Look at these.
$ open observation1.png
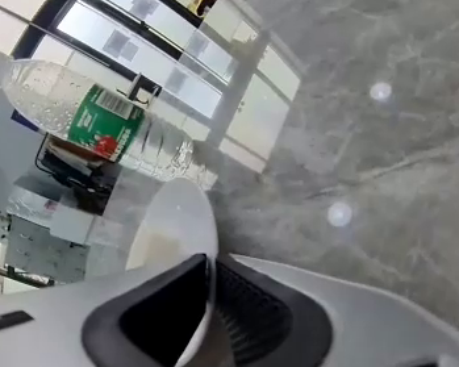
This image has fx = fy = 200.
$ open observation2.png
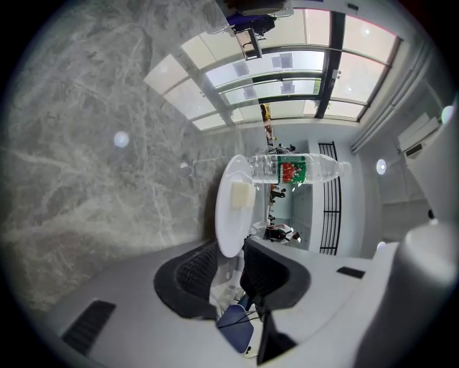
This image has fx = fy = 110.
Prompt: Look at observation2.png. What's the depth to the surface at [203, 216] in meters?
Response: 0.11 meters

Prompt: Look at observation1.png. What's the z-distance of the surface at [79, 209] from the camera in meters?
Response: 2.29 meters

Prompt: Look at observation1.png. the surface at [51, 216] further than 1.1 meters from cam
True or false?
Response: true

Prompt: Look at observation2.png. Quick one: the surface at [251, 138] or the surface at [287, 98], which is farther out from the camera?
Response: the surface at [287, 98]

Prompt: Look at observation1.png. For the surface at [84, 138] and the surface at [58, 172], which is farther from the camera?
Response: the surface at [58, 172]

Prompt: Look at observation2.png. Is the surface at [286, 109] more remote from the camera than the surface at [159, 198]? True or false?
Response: true

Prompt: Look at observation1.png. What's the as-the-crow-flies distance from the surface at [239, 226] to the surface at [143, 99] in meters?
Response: 3.49 meters

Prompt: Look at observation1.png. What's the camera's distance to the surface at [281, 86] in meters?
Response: 0.15 meters

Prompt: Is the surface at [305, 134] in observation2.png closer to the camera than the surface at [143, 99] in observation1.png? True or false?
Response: false

